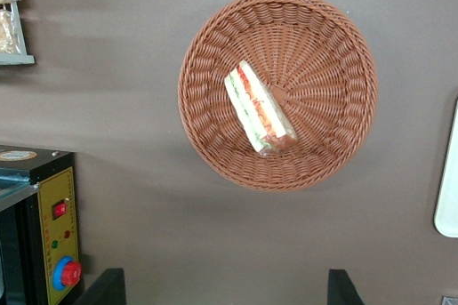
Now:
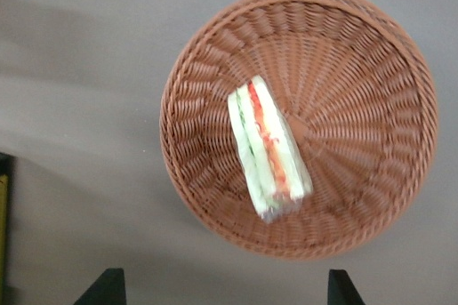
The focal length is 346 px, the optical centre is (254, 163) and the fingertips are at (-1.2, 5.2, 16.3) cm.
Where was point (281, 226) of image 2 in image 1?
[279, 168]
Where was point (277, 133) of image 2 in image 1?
[261, 97]
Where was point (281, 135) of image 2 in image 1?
[265, 97]
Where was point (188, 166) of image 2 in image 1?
[204, 135]
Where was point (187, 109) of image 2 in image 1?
[196, 93]
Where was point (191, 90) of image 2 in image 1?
[197, 79]
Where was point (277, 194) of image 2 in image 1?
[267, 136]
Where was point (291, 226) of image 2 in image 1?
[286, 167]
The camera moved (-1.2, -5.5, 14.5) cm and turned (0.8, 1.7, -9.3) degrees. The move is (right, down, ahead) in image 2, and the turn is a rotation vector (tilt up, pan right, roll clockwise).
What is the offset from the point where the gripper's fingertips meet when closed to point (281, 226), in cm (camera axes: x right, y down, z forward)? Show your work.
Match in image 1: (279, 168)
Lens distortion: small
With the camera's turn undone = (279, 168) rotated by (-0.8, -1.7, 9.3) degrees = (267, 176)
Shift in y = 176 - 226 = -50 px
Pixels from centre = 176 - 163 = 13 px
Depth = (focal length * move down - pixels from centre * move ahead) / shift = (346 * (-5.5) - 13 * 14.5) / (-50) = (-1903 - 188.5) / (-50) = -2091.5 / (-50) = 41.8 cm
Right of the camera = (x - centre x) * depth / focal length = (281 - 254) * 41.8 / 346 = 3.3 cm
Down from the camera = (y - centre y) * depth / focal length = (226 - 163) * 41.8 / 346 = 7.6 cm
From the fingertips = (right, down, depth) - fingertips = (3.3, 7.6, 41.8) - (-1.2, 5.2, 16.3) = (4.5, 2.4, 25.5) cm
Between the fingers? no
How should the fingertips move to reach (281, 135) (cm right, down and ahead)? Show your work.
Match in image 1: (265, 97)
Lens distortion: small
With the camera's turn undone = (265, 97) rotated by (-0.8, -1.7, 9.3) degrees = (265, 104)
Shift in y = 104 - 135 = -31 px
Pixels from centre = 104 - 163 = -59 px
Depth = (focal length * move down - pixels from centre * move ahead) / shift = (346 * (-5.5) - (-59) * 14.5) / (-31) = (-1903 - (-855.5)) / (-31) = -1047.5 / (-31) = 33.8 cm
Right of the camera = (x - centre x) * depth / focal length = (281 - 254) * 33.8 / 346 = 2.6 cm
Down from the camera = (y - centre y) * depth / focal length = (135 - 163) * 33.8 / 346 = -2.7 cm
From the fingertips = (right, down, depth) - fingertips = (2.6, -2.7, 33.8) - (-1.2, 5.2, 16.3) = (3.8, -7.9, 17.5) cm
Between the fingers? no
